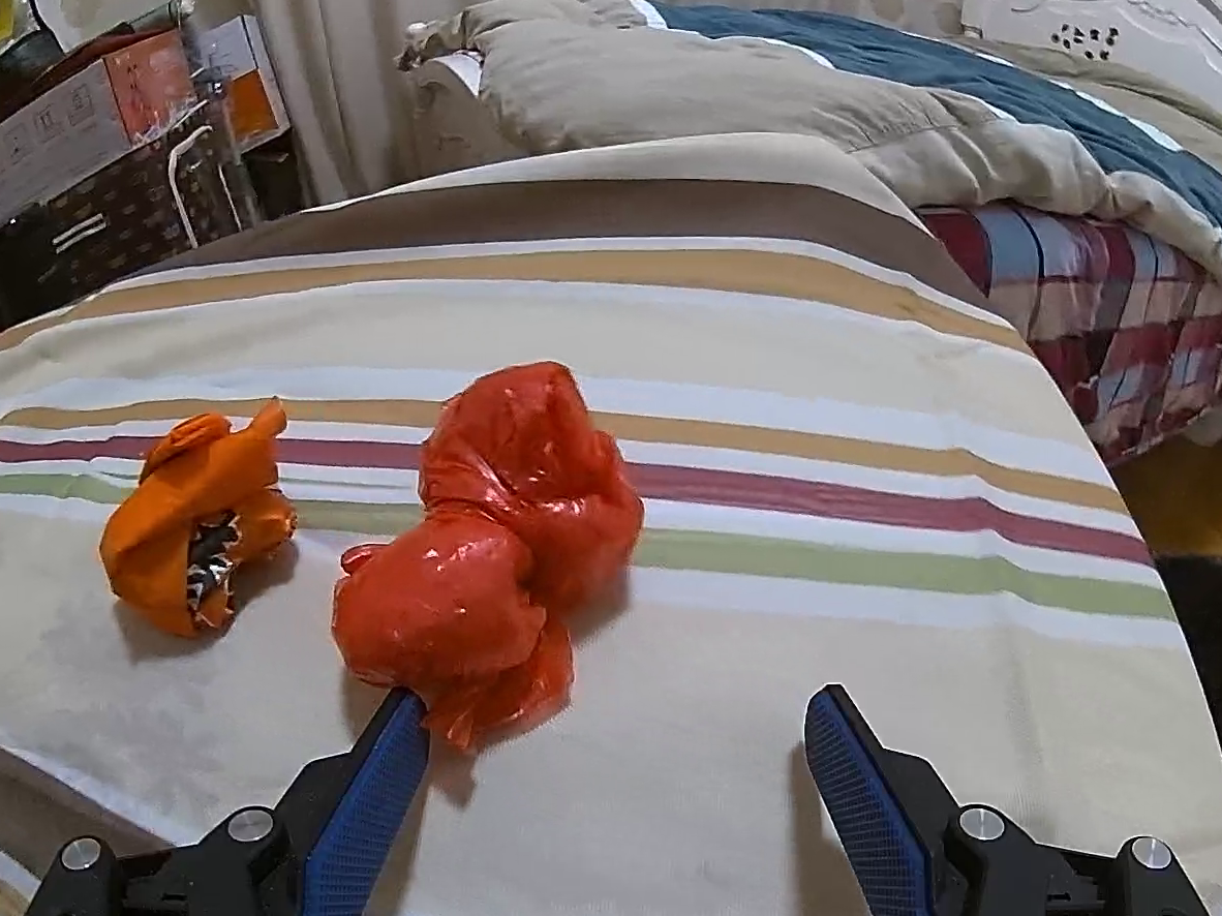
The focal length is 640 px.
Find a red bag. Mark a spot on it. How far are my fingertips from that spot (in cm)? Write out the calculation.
Where the fingertips would meet: pixel (624, 711), depth ≈ 12.9 cm
Red bag: pixel (493, 572), depth ≈ 11.2 cm
Ahead = object depth − fingertip depth = 11.2 − 12.9 = -1.7 cm
Right of the fingertips ≈ -2.4 cm
Down from the fingertips ≈ -3.0 cm
Straight-line distance = √(ahead² + right² + down²) = √((-1.7)² + (-2.4)² + (-3.0)²) = 4.2 cm
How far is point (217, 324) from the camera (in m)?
0.232
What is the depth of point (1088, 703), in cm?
11.9
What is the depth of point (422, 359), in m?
0.206
